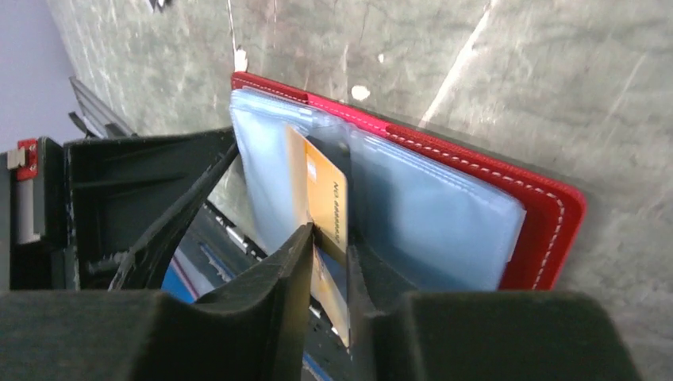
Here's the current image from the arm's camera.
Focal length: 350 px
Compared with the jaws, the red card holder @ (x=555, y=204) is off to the right.
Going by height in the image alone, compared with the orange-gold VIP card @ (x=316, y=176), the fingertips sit lower.
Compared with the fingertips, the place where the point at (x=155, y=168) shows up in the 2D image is higher.
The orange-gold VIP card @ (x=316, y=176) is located 3.3 centimetres from the end effector's fingertips.
